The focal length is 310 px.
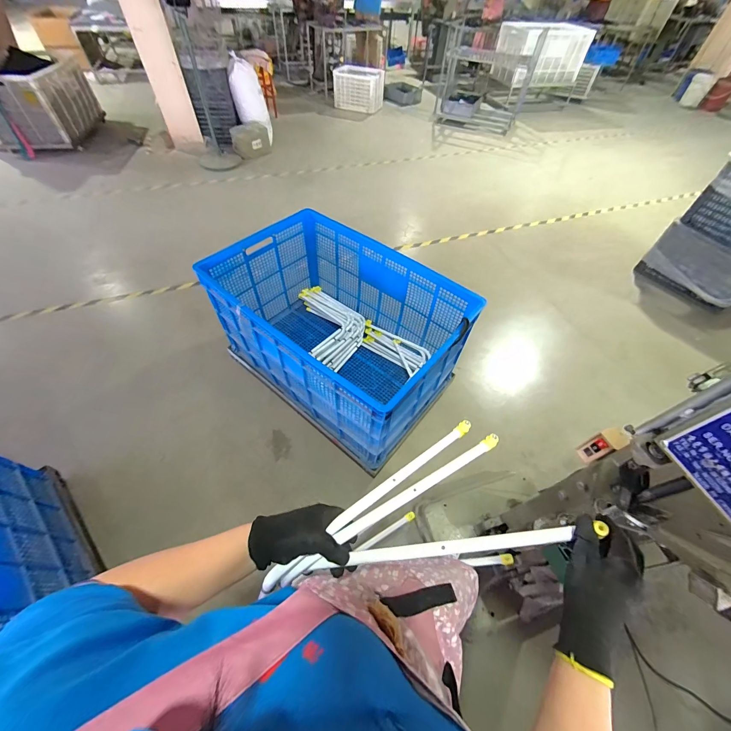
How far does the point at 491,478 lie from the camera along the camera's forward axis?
4.936 feet

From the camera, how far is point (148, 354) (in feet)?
7.440

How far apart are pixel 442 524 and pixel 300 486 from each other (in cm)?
70.9

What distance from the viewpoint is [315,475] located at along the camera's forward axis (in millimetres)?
1632

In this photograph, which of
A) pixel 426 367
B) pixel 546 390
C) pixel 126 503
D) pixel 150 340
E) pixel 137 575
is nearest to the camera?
pixel 137 575

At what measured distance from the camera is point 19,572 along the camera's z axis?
880 mm

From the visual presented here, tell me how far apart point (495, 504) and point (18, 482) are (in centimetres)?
186.7

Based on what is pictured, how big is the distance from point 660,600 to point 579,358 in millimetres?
1353

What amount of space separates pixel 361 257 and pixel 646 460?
5.078 ft

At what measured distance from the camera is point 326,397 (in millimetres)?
1232

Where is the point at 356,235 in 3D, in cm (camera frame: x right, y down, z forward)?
(-4.4, -65.9, 159.3)

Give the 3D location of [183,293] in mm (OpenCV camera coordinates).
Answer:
(-1328, -529, 2297)

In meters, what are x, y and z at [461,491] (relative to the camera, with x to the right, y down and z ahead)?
(0.444, 0.584, 1.455)

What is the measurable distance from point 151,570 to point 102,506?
1522 mm

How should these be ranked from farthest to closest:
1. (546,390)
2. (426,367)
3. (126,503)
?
(546,390) > (126,503) > (426,367)

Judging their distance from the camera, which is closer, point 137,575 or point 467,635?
point 137,575

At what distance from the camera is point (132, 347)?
7.399ft

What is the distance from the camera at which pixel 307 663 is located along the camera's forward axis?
0.206 m

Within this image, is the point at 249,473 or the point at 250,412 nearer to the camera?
the point at 249,473

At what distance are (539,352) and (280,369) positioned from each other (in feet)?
6.515

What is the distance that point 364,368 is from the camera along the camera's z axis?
5.821ft

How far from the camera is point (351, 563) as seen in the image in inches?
16.84
